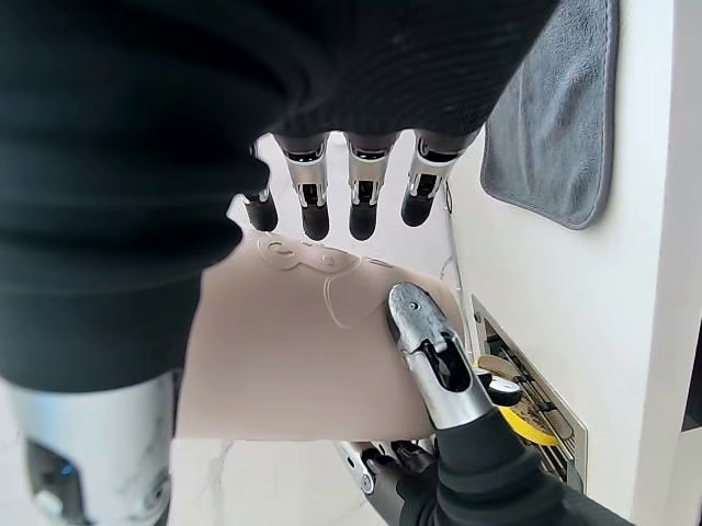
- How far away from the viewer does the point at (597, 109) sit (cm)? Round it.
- 26 centimetres.
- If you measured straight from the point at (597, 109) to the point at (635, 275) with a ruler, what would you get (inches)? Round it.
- 5 inches.
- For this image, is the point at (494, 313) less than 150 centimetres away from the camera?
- Yes.
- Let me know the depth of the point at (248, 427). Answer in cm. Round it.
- 12 centimetres.
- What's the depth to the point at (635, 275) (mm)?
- 271 millimetres.
